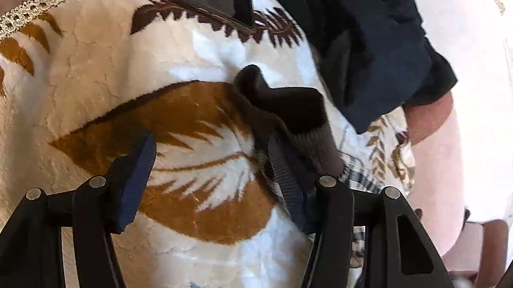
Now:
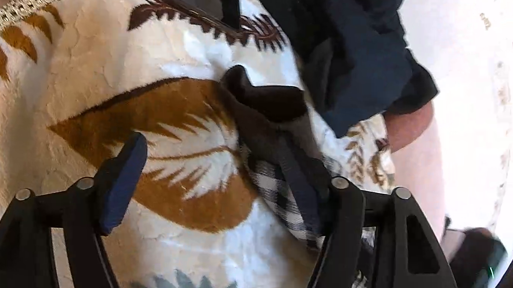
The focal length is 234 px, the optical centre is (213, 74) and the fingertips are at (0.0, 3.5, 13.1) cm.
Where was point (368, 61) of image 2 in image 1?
[386, 52]
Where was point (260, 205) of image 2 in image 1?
[278, 212]
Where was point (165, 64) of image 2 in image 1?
[173, 68]
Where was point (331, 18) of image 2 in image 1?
[347, 9]
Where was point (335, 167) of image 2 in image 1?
[356, 165]
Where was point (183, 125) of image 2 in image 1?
[194, 133]
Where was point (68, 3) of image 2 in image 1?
[66, 9]
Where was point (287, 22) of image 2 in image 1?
[302, 15]
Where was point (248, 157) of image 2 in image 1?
[264, 163]
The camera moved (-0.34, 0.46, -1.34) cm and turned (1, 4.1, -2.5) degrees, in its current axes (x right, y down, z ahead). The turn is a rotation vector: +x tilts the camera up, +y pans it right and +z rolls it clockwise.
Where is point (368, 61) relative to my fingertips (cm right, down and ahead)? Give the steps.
Same point in image 1: (386, 52)
Lens distortion: too large to triangulate
Estimated depth ≈ 27.2 cm
Right of the camera ≈ 21.3 cm
Down from the camera ≈ -1.9 cm
Offset = (right, down, depth) - fingertips = (21.3, -1.9, 27.2) - (0.0, 3.5, 13.1) = (21.3, -5.4, 14.1) cm
Between the fingers? no
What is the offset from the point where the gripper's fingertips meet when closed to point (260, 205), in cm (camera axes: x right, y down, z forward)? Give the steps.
Same point in image 1: (278, 212)
Lens distortion: too large to triangulate
Estimated depth ≈ 18.1 cm
Right of the camera ≈ 4.1 cm
Down from the camera ≈ 11.6 cm
Offset = (right, down, depth) - fingertips = (4.1, 11.6, 18.1) - (0.0, 3.5, 13.1) = (4.1, 8.1, 5.0) cm
Between the fingers? no
